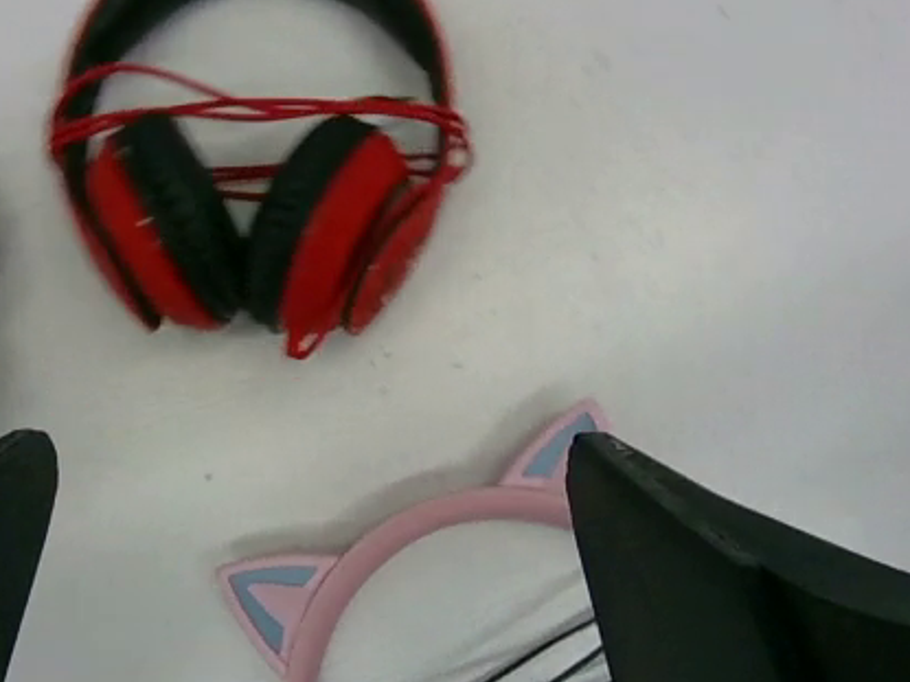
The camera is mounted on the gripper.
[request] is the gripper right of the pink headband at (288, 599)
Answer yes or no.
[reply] yes
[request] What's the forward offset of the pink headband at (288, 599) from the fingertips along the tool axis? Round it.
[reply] approx. 6 centimeters
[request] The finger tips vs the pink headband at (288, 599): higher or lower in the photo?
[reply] higher
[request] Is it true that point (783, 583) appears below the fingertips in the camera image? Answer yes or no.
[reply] yes
